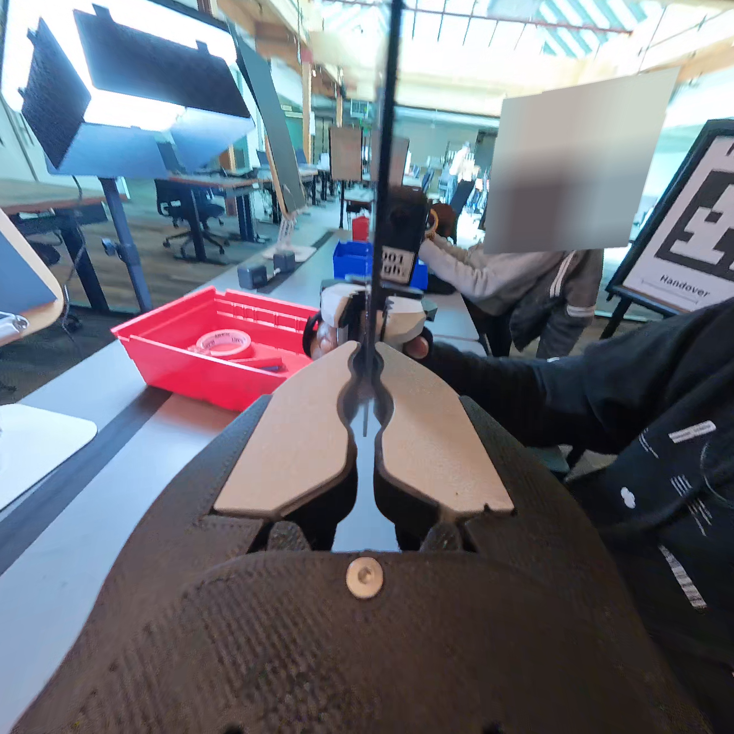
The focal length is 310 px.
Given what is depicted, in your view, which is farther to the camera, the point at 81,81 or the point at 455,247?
the point at 455,247

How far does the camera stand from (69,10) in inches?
11.52

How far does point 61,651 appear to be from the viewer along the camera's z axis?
0.24 m

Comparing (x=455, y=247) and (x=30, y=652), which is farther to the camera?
(x=455, y=247)

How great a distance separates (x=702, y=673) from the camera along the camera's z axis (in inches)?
9.03

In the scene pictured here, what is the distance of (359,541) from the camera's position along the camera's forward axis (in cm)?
33.4

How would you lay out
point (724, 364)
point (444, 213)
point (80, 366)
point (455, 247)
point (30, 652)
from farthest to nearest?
point (444, 213) → point (455, 247) → point (80, 366) → point (724, 364) → point (30, 652)

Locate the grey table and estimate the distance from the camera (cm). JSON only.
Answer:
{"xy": [59, 556], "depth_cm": 29.4}

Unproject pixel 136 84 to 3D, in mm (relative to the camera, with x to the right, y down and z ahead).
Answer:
(-244, -299, 326)

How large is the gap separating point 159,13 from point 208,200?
3.81 meters

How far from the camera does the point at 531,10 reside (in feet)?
10.92

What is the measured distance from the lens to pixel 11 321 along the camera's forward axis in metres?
0.32

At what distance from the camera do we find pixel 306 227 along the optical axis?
5.565ft

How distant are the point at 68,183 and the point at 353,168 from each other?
4512 millimetres

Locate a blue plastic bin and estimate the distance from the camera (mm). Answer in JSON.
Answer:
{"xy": [351, 260], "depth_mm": 896}

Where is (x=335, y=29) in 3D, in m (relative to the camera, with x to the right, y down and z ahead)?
(-0.484, -5.240, 4.783)

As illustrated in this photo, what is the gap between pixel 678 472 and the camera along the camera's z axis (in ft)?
0.97

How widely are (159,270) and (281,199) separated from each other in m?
2.52

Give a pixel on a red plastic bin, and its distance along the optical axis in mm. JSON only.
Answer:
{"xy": [190, 357], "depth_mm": 418}

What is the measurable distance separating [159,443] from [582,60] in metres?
6.75

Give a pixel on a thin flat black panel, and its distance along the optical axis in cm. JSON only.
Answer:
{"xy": [383, 159], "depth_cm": 7.1}
